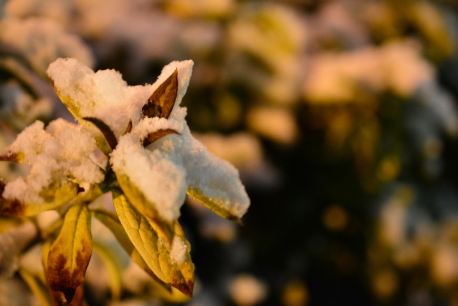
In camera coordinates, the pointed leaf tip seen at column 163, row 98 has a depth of 7.0 in.
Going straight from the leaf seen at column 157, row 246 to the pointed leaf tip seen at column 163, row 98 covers 2.1 in.
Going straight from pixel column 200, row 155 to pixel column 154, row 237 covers 1.3 in.
